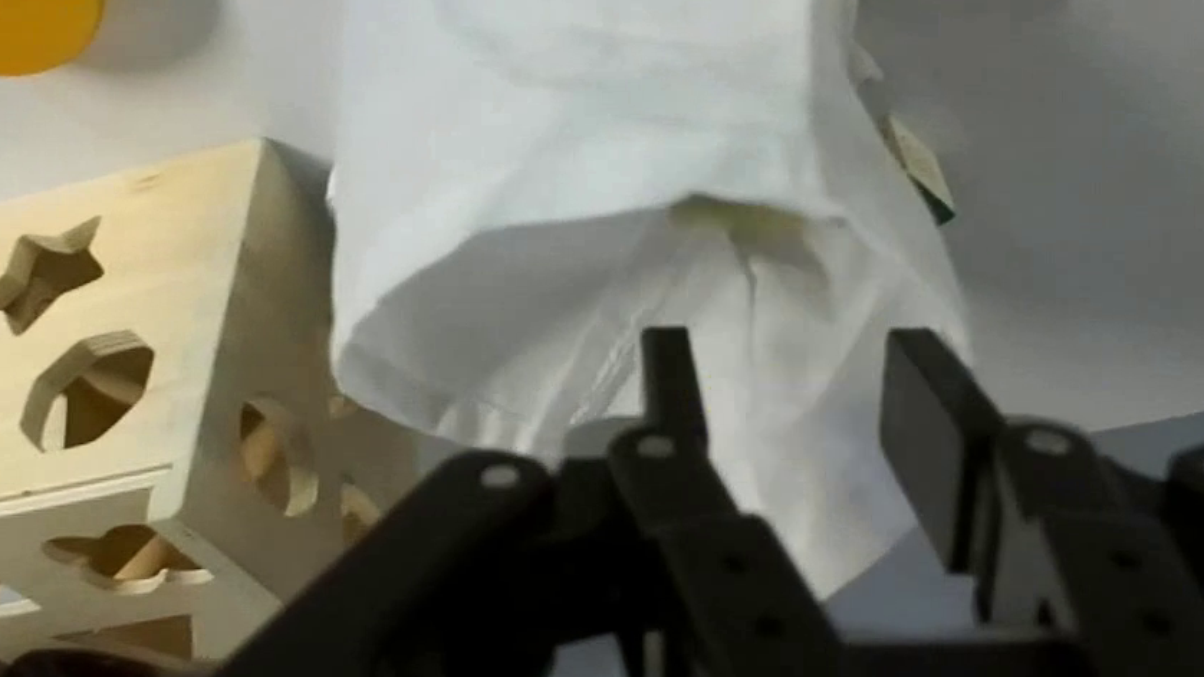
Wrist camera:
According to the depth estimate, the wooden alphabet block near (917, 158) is 35.8cm from the camera.
